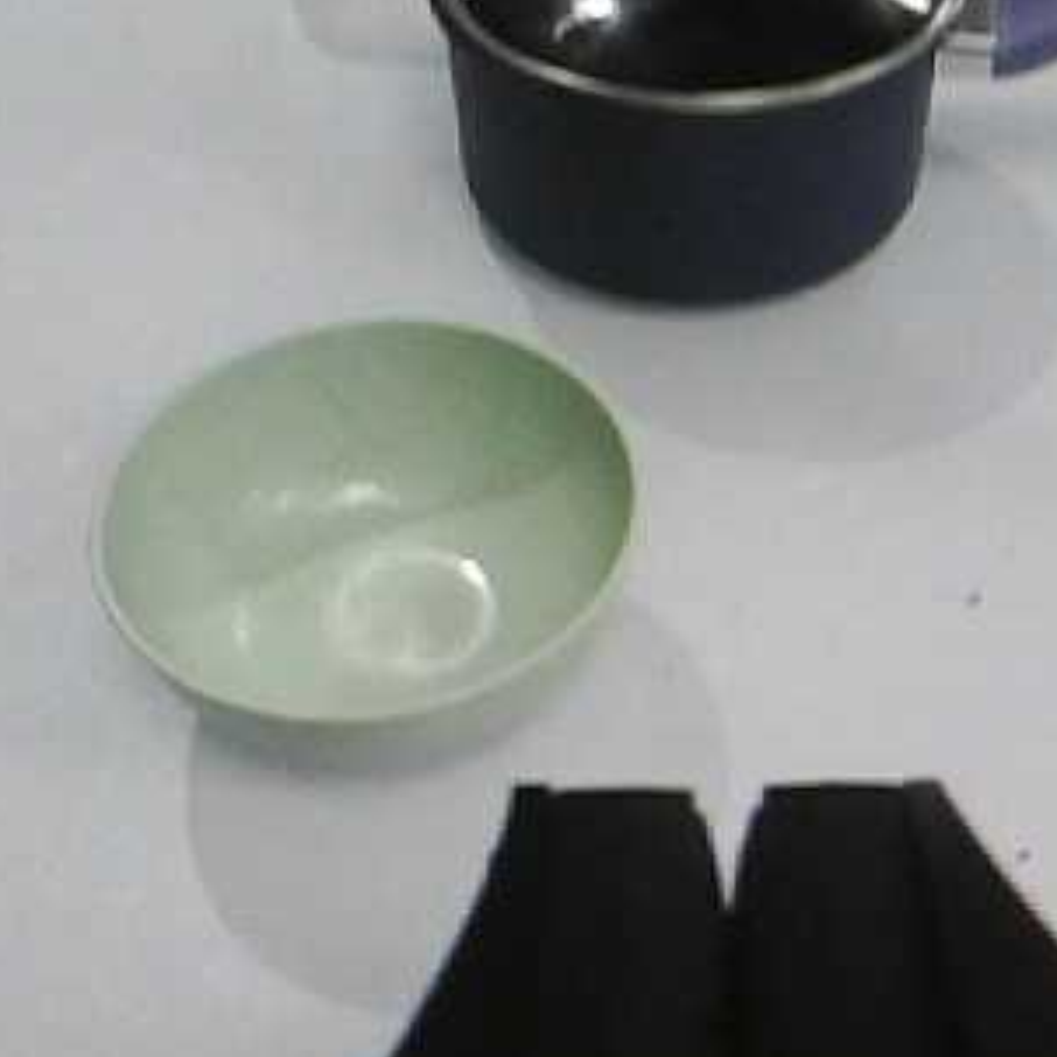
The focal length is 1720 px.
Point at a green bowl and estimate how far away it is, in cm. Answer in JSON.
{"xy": [362, 540], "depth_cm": 49.5}
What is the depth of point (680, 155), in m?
0.512
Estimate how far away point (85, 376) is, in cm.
53.8
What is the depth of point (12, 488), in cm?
50.6
